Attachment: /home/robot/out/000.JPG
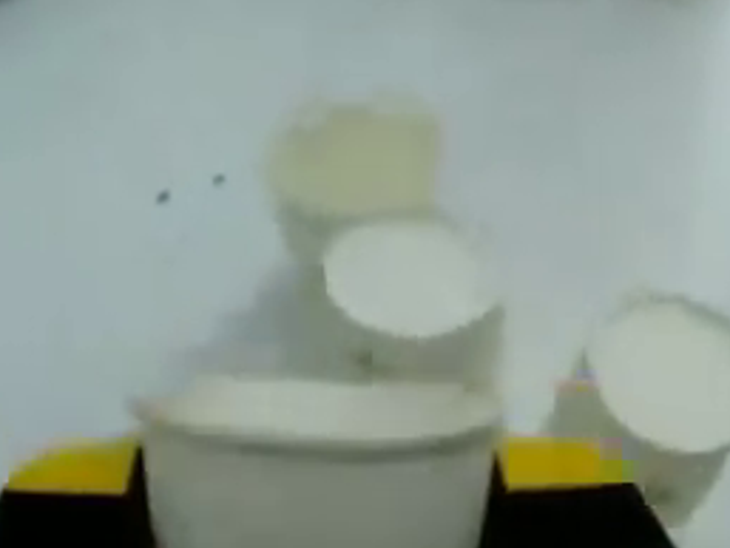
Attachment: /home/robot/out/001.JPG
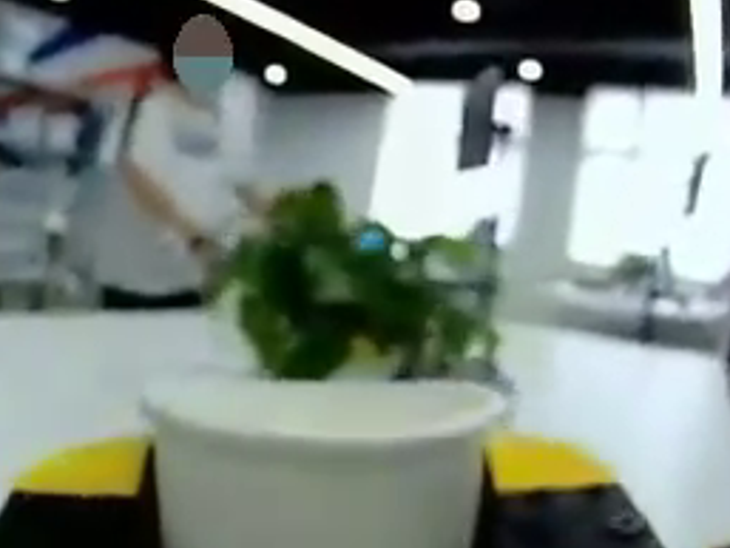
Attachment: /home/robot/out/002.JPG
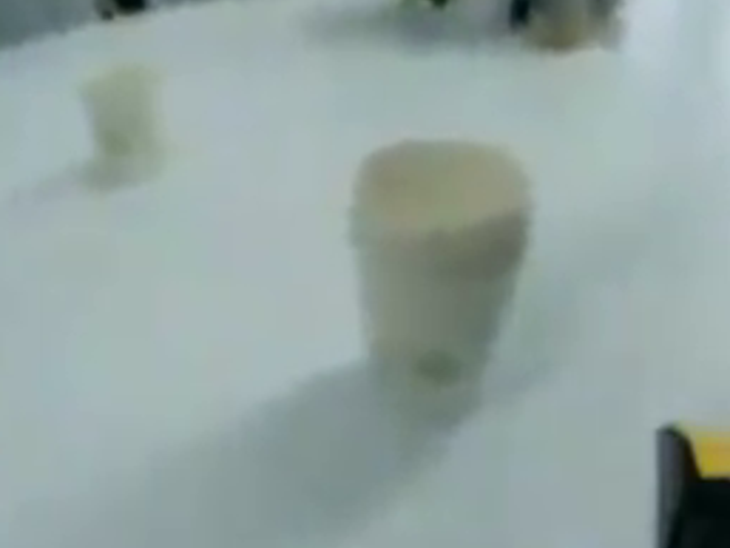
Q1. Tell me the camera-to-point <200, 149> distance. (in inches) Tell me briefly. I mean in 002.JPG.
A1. About 20.2 inches from the camera.

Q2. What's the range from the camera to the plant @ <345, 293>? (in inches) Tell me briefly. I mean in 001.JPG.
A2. 26.7 inches from the camera.

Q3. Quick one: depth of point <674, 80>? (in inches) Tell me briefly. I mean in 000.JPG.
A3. About 16.2 inches.

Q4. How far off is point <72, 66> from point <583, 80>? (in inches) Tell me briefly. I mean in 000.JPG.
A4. The distance is about 17.2 inches.

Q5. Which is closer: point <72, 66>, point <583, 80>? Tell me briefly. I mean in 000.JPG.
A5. Closer: point <583, 80>

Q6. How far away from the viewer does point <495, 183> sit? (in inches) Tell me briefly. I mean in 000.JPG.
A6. It's roughly 13.2 inches from the lens.

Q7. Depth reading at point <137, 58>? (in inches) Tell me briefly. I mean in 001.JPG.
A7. That's 214.0 inches.

